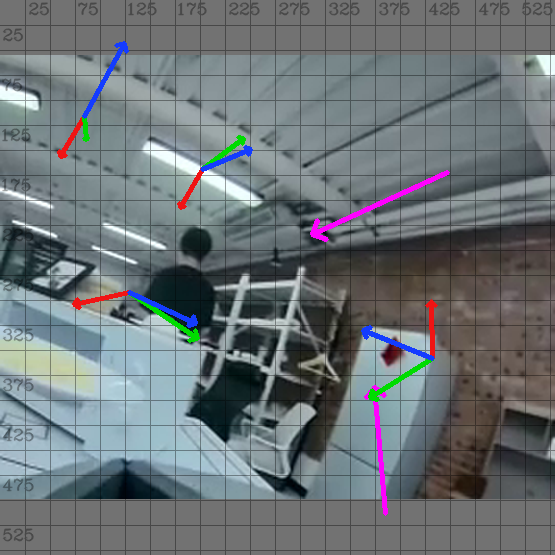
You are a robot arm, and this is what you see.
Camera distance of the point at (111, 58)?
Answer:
1.84 metres
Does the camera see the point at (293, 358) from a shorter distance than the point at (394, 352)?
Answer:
No
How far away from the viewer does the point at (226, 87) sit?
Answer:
2.14 metres
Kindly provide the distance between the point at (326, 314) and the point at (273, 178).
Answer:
1.42 metres
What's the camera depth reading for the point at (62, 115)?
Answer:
2.34 metres
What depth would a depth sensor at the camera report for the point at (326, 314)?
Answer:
3.31 metres
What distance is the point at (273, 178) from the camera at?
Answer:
3.15 metres
